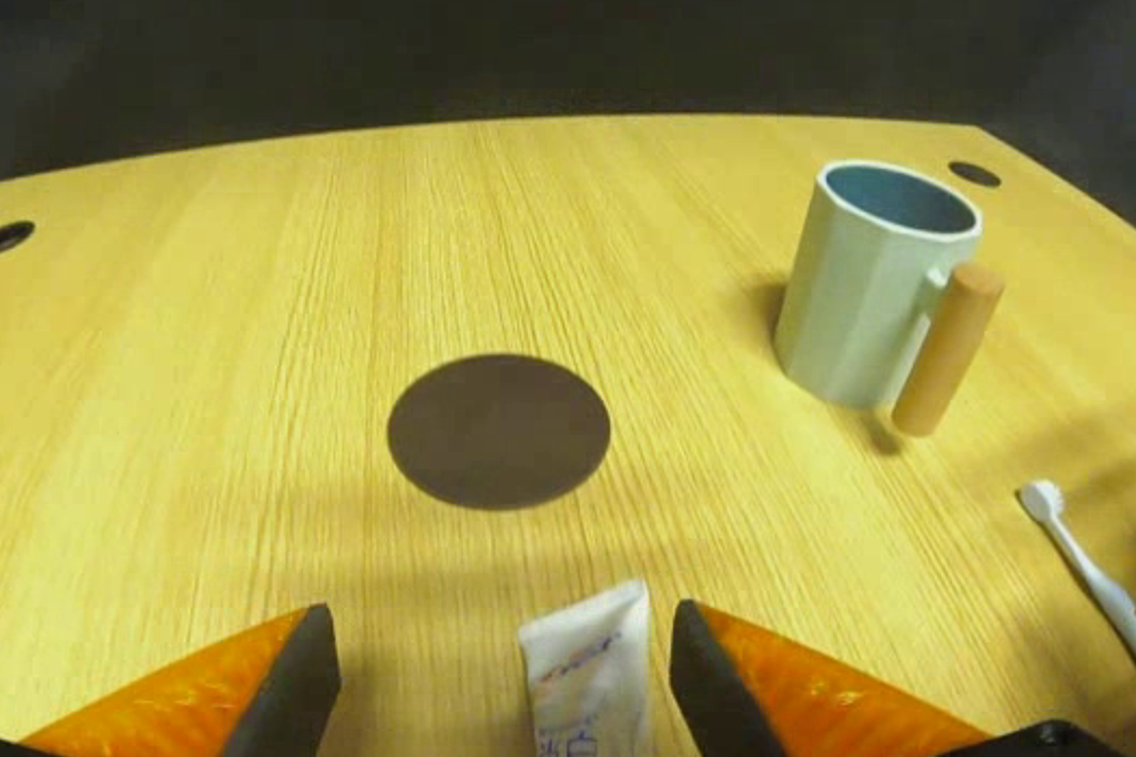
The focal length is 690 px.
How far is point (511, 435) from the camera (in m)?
0.257
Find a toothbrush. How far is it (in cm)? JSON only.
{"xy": [1044, 500], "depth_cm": 20.7}
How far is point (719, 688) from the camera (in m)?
0.107
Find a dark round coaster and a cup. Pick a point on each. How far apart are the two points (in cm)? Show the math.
Dark round coaster: at (494, 429), depth ≈ 26.0 cm
Cup: at (879, 284), depth ≈ 23.2 cm
Difference in the image plane ≈ 15.7 cm
Depth difference = 26.0 − 23.2 = 2.8 cm
Straight-line distance = √(difference in the image plane² + depth difference²) = √(15.7² + 2.8²) = 15.9 cm
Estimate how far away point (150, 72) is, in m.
0.458
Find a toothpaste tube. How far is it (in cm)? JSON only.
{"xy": [591, 641], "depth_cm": 17.0}
